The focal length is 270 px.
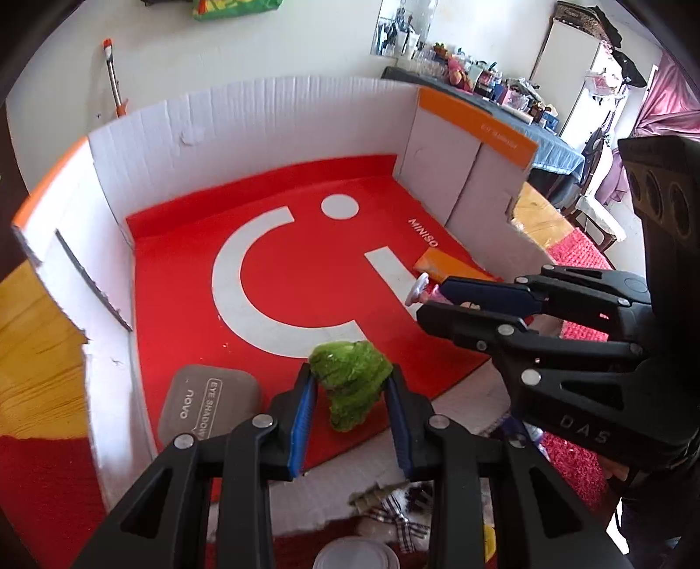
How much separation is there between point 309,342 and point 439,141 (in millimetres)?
189

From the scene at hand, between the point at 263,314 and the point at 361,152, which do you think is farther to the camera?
the point at 361,152

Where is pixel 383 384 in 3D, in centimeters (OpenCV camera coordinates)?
(1.4, 3.2, 10.8)

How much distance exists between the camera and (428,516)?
3.85 inches

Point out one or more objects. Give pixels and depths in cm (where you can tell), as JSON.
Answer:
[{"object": "grey eye-shadow case", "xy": [206, 407], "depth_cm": 10.2}, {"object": "red-floored cardboard box", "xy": [245, 118], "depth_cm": 15.6}, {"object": "clear lid", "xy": [357, 556]}, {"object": "plush toy", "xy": [398, 512], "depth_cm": 9.8}, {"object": "fuzzy green toy", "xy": [350, 381], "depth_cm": 10.2}]

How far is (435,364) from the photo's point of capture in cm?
15.3

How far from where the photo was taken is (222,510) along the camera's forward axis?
0.043m

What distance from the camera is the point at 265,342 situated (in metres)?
0.148

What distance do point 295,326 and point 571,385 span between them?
14.1cm

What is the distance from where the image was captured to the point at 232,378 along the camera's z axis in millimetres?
113

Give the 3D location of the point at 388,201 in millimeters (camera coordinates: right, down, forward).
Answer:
(34, -94, 231)

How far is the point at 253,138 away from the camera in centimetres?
17.3

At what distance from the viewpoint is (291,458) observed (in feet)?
0.222

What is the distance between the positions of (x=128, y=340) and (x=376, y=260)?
184mm

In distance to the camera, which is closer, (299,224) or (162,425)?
(162,425)

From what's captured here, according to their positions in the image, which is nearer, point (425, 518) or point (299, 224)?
point (425, 518)

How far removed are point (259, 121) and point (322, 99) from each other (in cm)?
5.4

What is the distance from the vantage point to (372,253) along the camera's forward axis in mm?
195
